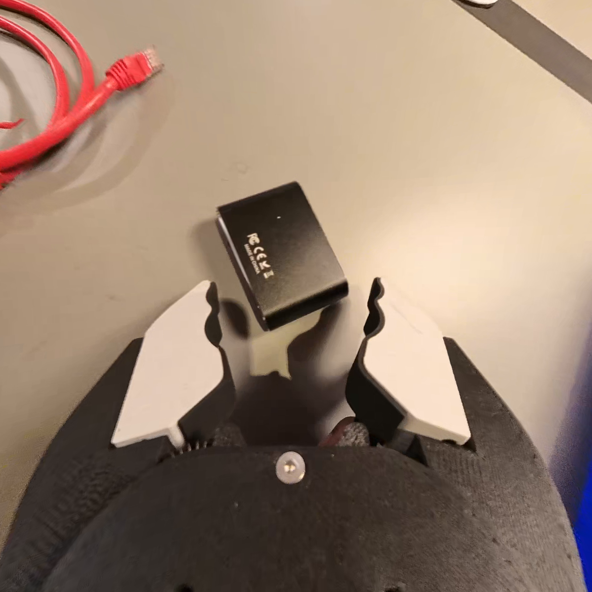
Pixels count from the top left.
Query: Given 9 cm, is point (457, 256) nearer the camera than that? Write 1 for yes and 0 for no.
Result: 0
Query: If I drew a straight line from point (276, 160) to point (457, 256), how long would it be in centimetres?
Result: 14.2 cm
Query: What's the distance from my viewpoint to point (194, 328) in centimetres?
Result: 9.1 cm
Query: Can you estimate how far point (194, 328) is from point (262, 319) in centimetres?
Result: 3.9 cm
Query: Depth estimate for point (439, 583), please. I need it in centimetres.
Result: 3.7 cm
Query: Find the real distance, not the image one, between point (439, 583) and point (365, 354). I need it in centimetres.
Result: 4.9 cm
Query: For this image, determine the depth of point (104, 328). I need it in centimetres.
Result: 13.7 cm
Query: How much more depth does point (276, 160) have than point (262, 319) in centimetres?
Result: 4.5 cm
